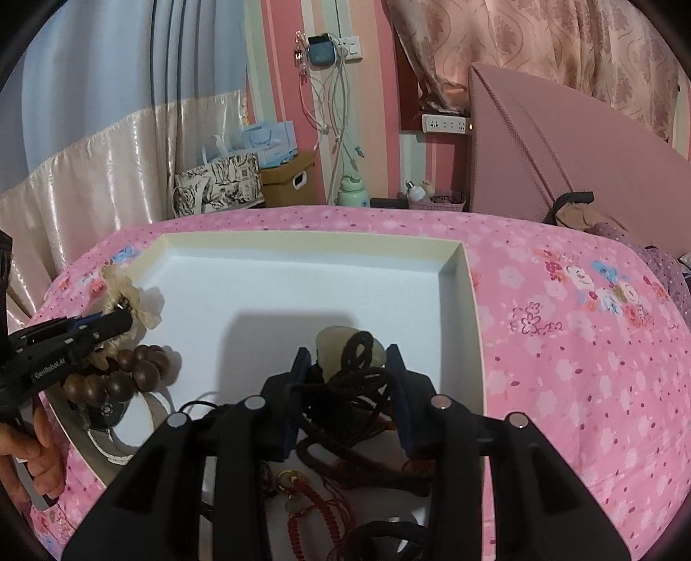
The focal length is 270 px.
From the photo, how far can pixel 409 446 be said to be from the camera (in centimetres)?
6.5

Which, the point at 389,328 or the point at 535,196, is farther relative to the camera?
the point at 535,196

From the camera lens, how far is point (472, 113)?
0.600 metres

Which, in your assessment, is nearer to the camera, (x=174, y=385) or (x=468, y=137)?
(x=174, y=385)

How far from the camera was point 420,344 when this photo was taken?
0.551 feet

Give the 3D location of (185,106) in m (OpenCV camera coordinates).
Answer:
(-0.436, -0.480, 0.502)

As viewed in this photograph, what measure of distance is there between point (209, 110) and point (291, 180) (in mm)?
404

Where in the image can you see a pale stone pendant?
(332, 345)

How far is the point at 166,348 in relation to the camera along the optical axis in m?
0.179

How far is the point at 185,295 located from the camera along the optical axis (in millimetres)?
226

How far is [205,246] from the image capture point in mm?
261

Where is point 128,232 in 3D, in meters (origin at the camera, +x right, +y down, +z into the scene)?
(-0.424, -0.099, 0.385)

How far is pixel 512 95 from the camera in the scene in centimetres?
52.6

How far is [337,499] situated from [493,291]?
0.182 metres

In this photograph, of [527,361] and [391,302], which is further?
[391,302]

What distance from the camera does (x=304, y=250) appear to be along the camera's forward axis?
0.773ft

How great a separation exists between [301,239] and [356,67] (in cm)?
78.7

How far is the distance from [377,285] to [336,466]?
14.0 cm
